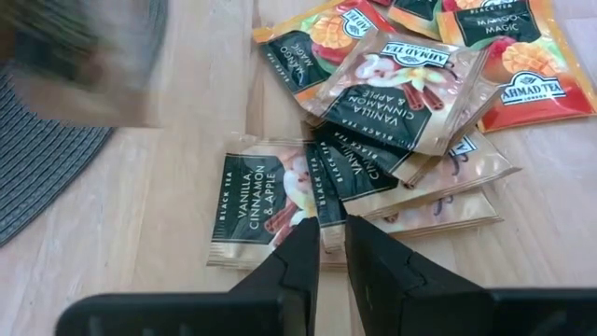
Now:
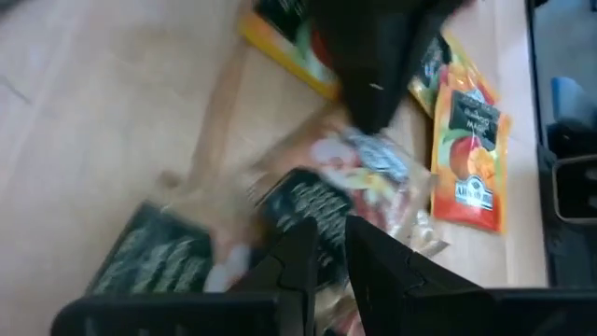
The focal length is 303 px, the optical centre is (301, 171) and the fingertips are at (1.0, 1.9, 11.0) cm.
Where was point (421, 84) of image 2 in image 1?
[419, 19]
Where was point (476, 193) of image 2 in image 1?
[531, 88]
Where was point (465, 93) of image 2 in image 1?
[473, 7]
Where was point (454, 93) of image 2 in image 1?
[457, 14]
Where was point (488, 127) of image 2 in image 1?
[517, 21]
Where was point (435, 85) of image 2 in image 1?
[435, 15]
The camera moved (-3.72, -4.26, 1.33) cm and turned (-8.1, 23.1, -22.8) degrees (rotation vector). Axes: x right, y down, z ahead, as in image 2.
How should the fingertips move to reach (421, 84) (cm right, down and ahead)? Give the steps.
In image 1: (419, 19)
Lens distortion: small
Without the rotation = (419, 19) rotated by (8.1, -23.1, 22.8) degrees = (353, 16)
Parallax in x = 353 - 421 = -68 px
Pixels from centre = 353 - 301 = 52 px
Depth = (focal length * move right - pixels from centre * move ahead) / parallax = (303 * (-3.72) - 52 * 1.33) / (-68) = (-1127.16 - 69.16) / (-68) = -1196.32 / (-68) = 17.6 cm
Right of the camera = (x - centre x) * depth / focal length = (421 - 301) * 17.6 / 303 = 7.0 cm
Down from the camera = (y - centre y) * depth / focal length = (84 - 171) * 17.6 / 303 = -5.1 cm
Offset = (right, down, depth) - fingertips = (7.0, -5.1, 17.6) - (1.0, 1.9, 11.0) = (6.0, -7.0, 6.6) cm
Would the fingertips close on that exact spot? no
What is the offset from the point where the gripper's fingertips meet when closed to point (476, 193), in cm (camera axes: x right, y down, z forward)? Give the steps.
In image 1: (531, 88)
Lens distortion: small
Without the rotation = (531, 88) rotated by (8.1, -23.1, 22.8) degrees = (401, 121)
Parallax in x = 401 - 476 = -75 px
Pixels from centre = 401 - 301 = 100 px
Depth = (focal length * move right - pixels from centre * move ahead) / parallax = (303 * (-3.72) - 100 * 1.33) / (-75) = (-1127.16 - 133) / (-75) = -1260.16 / (-75) = 16.8 cm
Right of the camera = (x - centre x) * depth / focal length = (476 - 301) * 16.8 / 303 = 9.7 cm
Down from the camera = (y - centre y) * depth / focal length = (193 - 171) * 16.8 / 303 = 1.2 cm
Offset = (right, down, depth) - fingertips = (9.7, 1.2, 16.8) - (1.0, 1.9, 11.0) = (8.7, -0.7, 5.8) cm
Would the fingertips close on that exact spot? no
